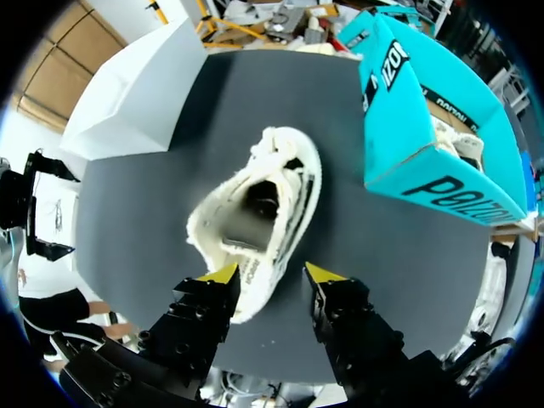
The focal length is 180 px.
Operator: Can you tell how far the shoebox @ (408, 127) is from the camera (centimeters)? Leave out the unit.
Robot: 12.3
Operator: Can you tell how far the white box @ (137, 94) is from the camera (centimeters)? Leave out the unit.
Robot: 17.8
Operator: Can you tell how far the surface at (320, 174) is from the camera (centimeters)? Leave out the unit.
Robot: 22.2
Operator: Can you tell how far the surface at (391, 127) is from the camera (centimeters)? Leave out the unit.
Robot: 16.0
